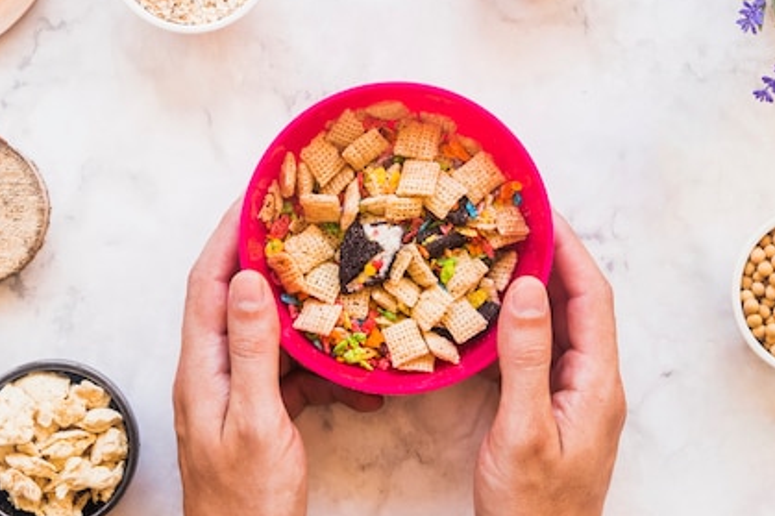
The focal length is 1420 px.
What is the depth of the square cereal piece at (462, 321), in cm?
63.3
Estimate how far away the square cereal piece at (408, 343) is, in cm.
62.9
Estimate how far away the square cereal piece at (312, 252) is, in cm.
64.3
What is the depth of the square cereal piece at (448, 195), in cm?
64.0
